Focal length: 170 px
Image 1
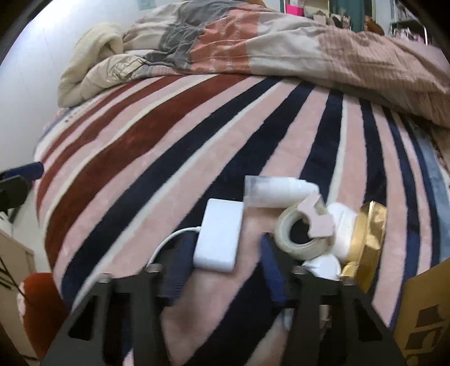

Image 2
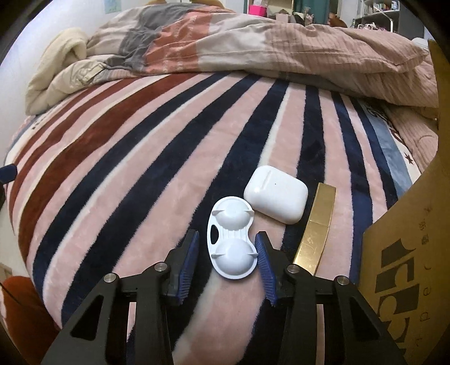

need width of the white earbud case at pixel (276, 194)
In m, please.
0.050 m
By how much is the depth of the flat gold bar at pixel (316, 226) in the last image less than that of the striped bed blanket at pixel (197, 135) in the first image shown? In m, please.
0.080 m
